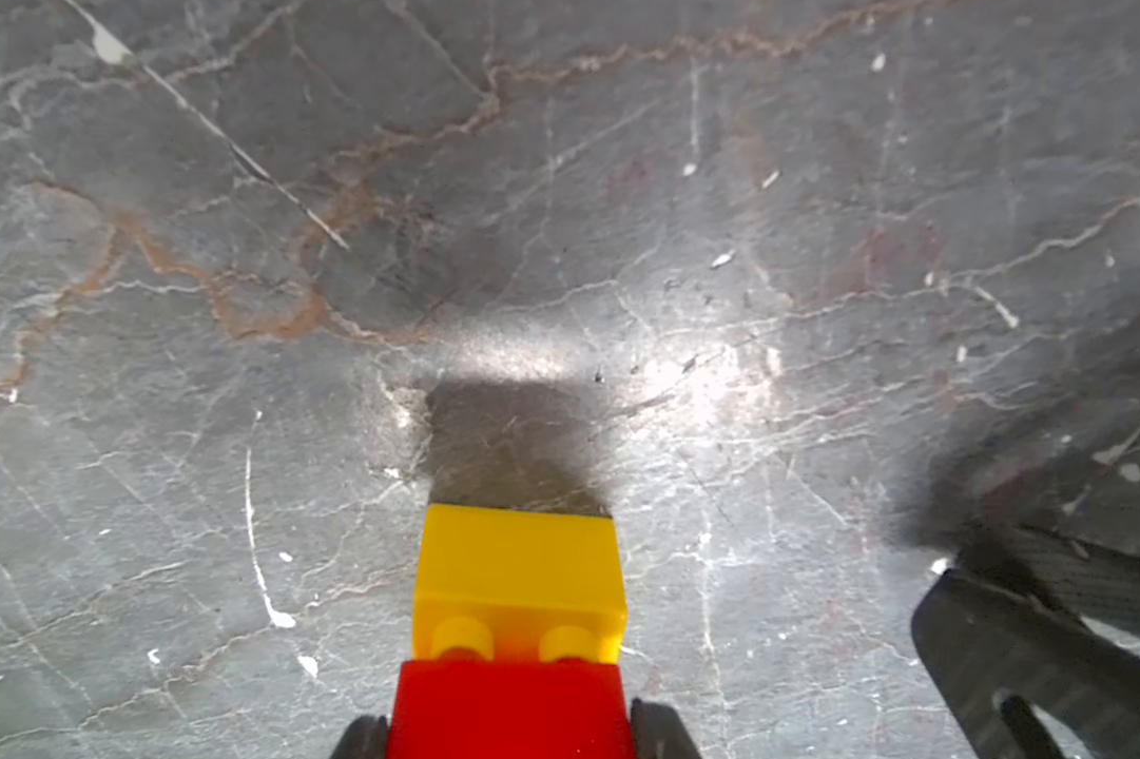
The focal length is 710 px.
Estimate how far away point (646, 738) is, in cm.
8.5
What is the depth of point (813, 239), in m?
0.10
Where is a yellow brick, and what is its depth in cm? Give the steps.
Pixel: (523, 578)
Edges: (416, 581), (624, 588)
Apparent size = sqrt((624 - 416)^2 + (588 - 581)^2) = 208 px
True size ≈ 3.1 cm
Depth = focal length * true size / apparent size = 710 * 3.1 / 208 = 10.6 cm
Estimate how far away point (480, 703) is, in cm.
9.0
